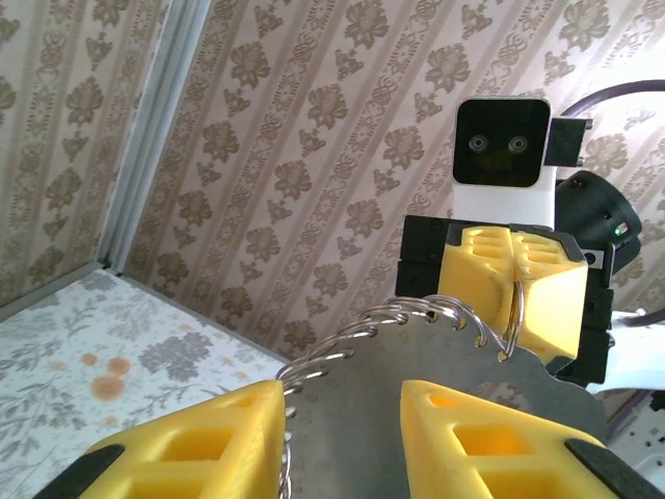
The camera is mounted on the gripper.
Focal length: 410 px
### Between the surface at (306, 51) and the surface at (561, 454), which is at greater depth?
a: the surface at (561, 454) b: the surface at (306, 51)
b

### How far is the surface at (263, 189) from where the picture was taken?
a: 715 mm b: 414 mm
a

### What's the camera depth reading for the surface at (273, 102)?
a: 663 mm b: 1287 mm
a

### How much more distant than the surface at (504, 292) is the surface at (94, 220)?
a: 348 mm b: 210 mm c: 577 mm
c

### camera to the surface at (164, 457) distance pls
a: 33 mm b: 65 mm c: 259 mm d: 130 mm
b

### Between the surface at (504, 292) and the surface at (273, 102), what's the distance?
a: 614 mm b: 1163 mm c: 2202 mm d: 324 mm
a

